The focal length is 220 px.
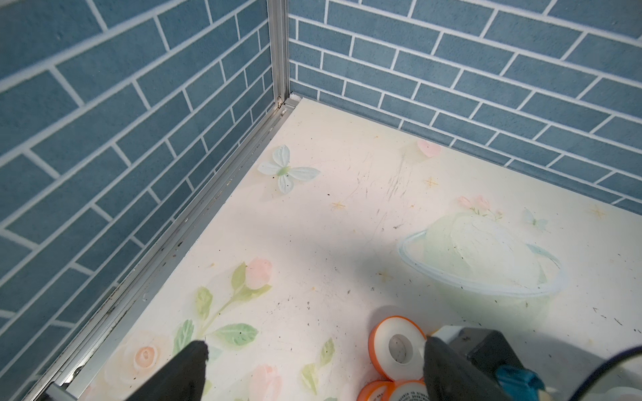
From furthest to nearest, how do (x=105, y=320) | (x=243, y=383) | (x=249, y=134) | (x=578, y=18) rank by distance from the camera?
(x=249, y=134) → (x=578, y=18) → (x=105, y=320) → (x=243, y=383)

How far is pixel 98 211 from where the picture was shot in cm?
28.4

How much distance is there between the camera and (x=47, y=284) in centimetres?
25.7

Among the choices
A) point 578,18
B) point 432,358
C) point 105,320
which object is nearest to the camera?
point 432,358

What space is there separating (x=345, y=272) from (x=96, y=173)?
34.2cm

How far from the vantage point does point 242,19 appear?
39.8cm

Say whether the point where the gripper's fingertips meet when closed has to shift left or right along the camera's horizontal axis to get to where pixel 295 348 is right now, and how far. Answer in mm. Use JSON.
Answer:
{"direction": "left", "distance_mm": 24}

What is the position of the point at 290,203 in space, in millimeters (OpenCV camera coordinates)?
(-42, -18, 401)

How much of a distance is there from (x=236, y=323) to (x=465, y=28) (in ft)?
1.854

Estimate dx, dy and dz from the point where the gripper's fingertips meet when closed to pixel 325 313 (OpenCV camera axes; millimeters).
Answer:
(16, 79, 220)

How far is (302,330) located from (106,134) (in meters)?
0.328

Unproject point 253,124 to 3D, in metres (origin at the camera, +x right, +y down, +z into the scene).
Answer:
(-0.149, -0.208, 0.555)

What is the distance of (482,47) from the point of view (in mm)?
387

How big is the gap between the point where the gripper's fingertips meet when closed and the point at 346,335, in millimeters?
236

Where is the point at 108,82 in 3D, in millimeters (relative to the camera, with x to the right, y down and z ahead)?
(-224, -136, 246)

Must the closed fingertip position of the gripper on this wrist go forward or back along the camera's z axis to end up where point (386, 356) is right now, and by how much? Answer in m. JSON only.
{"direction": "forward", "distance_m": 0.182}

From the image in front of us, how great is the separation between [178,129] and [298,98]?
0.317 m

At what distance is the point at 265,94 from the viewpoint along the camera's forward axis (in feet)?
1.835

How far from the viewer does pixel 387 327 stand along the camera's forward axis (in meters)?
0.292

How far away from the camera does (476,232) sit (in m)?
0.397

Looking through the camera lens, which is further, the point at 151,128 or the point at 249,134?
the point at 249,134

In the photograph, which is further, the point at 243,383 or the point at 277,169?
the point at 277,169

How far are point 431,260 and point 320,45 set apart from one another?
471mm

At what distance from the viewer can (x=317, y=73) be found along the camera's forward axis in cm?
54.0

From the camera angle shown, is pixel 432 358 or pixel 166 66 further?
pixel 166 66

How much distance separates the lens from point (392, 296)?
0.332 m

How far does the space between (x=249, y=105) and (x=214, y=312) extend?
413 mm
